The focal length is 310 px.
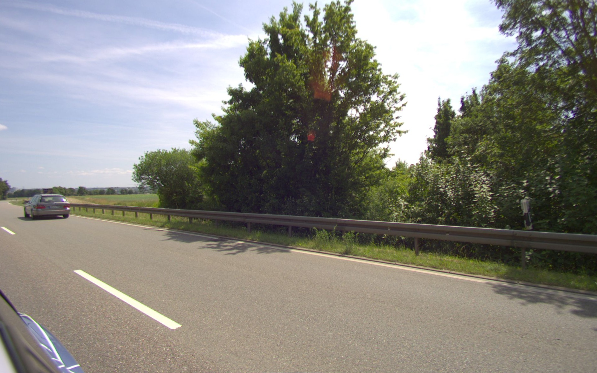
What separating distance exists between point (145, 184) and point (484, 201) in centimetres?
3694

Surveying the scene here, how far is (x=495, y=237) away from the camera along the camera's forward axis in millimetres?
6088

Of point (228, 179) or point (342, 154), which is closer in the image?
point (342, 154)

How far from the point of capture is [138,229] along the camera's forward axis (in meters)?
13.1

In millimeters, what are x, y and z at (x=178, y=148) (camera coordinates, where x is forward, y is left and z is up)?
(37782, 14013, 4371)

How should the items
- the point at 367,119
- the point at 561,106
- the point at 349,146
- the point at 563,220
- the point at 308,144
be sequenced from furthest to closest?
the point at 308,144, the point at 349,146, the point at 367,119, the point at 561,106, the point at 563,220

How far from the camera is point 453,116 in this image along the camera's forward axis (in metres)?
24.8

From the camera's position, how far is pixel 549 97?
326 inches

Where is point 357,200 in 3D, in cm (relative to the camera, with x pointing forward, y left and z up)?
(1231, -253, -59)

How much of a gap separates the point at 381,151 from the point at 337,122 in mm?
2547

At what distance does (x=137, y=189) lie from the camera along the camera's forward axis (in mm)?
37078

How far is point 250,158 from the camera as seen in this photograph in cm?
1403

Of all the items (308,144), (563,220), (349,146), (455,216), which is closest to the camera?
(563,220)

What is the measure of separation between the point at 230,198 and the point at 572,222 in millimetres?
12542

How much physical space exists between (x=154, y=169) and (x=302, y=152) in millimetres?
28110

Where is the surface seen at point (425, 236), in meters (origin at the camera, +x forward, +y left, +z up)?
(6.94, -2.95, -1.11)

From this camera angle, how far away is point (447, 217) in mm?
9124

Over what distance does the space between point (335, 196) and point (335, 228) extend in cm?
420

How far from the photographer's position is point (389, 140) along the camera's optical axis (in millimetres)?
11929

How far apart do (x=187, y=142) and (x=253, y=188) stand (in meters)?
4.75

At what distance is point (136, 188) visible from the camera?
37529 millimetres

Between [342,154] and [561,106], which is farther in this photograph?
[342,154]

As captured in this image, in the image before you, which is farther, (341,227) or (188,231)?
(188,231)
